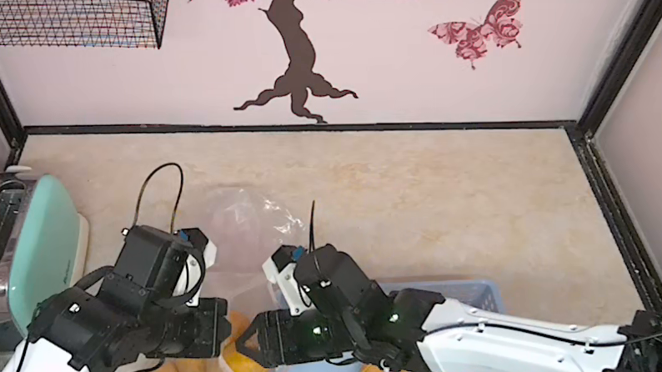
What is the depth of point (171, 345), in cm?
64.1
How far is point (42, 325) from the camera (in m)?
0.52
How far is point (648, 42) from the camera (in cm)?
108.9
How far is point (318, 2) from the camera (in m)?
1.07
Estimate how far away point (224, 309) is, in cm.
68.4
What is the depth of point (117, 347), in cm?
52.7
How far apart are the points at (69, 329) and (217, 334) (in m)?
0.19
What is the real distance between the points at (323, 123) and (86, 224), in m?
0.52
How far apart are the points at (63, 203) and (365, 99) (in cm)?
61.9
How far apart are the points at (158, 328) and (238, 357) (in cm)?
20.1
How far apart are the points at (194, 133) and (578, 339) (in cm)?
87.4
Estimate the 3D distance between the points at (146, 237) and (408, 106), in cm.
81.4
